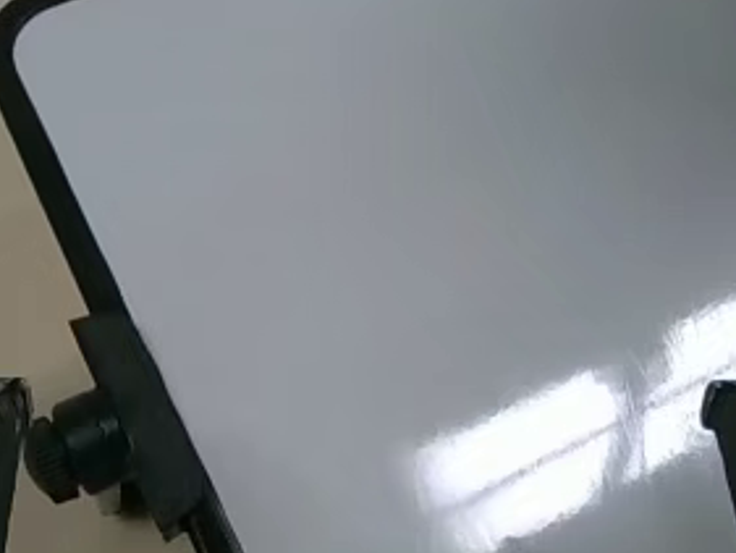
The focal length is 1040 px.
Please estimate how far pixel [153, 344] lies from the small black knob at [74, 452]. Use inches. 0.8 inches
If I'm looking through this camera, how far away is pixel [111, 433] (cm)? 13.8 centimeters
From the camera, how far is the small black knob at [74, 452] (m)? 0.136 meters
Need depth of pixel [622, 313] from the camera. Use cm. 15.9 centimeters
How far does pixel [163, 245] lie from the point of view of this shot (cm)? 15.7 centimeters
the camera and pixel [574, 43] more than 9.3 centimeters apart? yes
